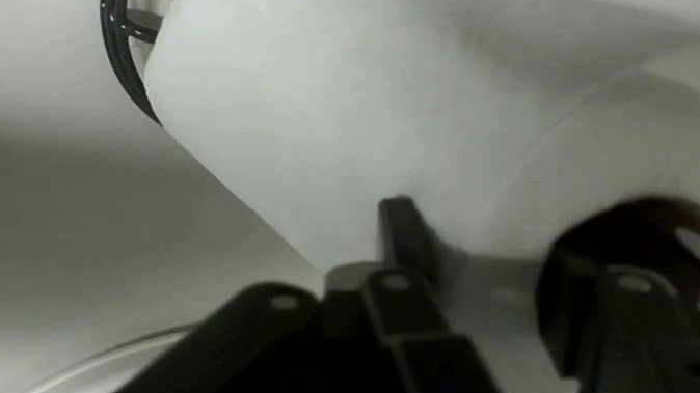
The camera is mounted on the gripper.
Point to the core, then give the depth in cm. Answer in JSON.
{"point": [672, 215], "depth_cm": 16.5}
